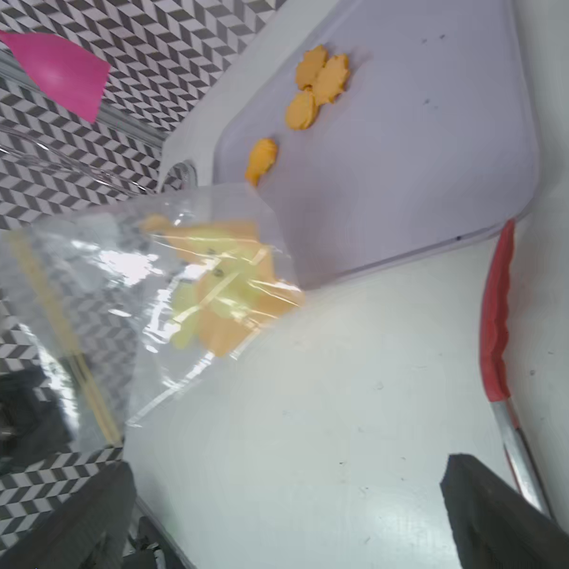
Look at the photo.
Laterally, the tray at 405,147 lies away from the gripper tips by 10.2cm to the right.
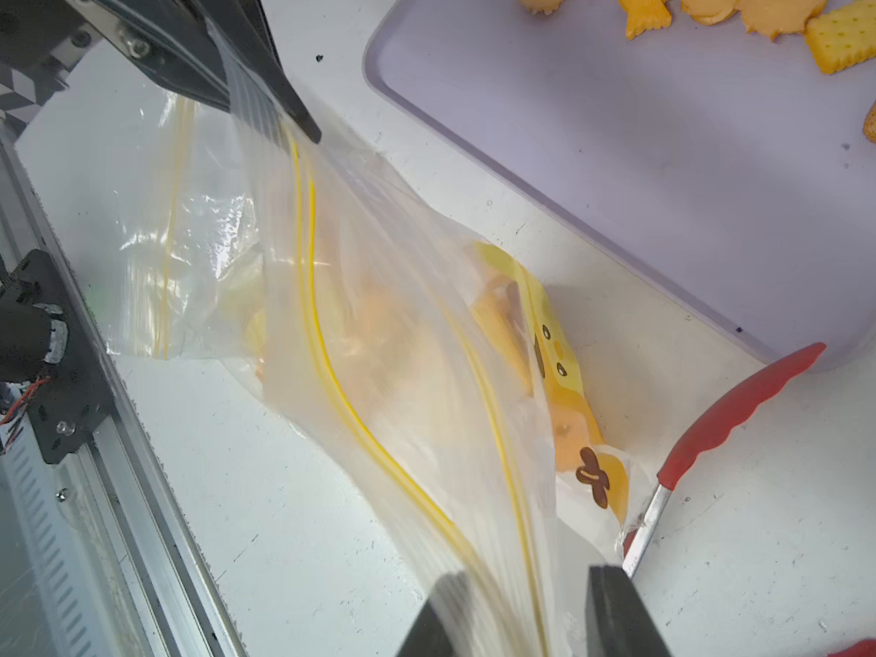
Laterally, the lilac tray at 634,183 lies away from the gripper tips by 8.3cm to the right.
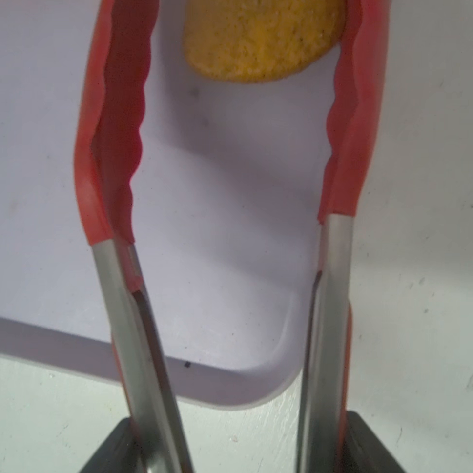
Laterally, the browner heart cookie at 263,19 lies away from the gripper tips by 1.2cm to the right.
